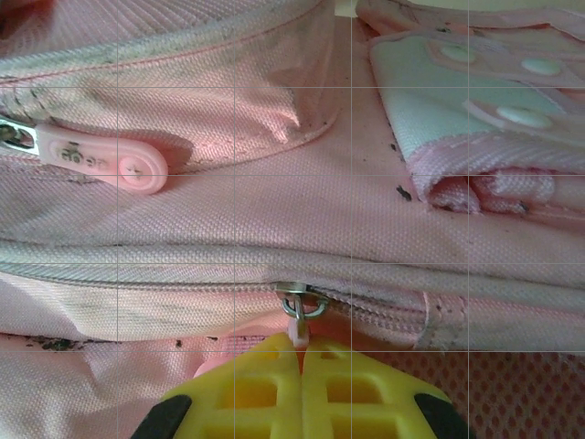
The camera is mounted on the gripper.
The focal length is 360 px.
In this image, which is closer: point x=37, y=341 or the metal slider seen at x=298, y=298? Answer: The metal slider seen at x=298, y=298.
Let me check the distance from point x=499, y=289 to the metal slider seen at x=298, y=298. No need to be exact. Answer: Approximately 5 cm.
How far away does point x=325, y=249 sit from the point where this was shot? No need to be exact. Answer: Approximately 8 cm.
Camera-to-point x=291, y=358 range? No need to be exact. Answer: Approximately 8 cm.
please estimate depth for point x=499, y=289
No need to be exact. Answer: Approximately 8 cm.
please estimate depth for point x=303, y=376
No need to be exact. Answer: Approximately 7 cm.
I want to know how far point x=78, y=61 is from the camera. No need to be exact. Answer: Approximately 8 cm.
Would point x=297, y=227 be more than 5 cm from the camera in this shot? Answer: Yes.
